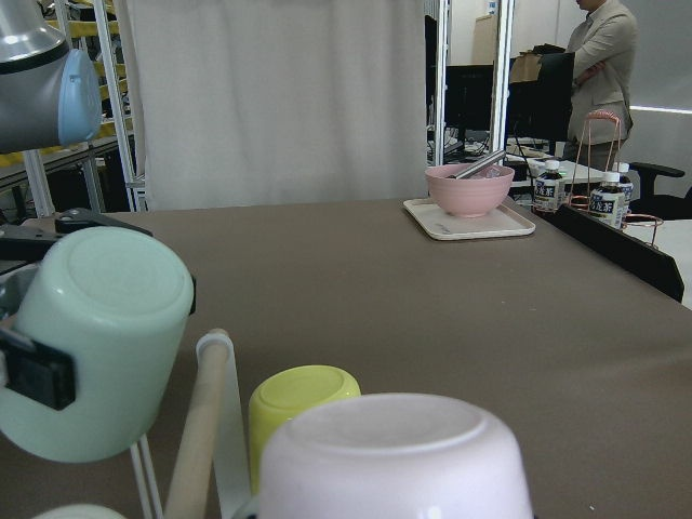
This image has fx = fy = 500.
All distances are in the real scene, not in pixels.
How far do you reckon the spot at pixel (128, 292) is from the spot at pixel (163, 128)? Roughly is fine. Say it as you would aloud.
One hundred seventy-three centimetres
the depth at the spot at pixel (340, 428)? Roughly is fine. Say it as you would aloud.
Ten centimetres
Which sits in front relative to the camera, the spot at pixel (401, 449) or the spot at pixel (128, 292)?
The spot at pixel (401, 449)
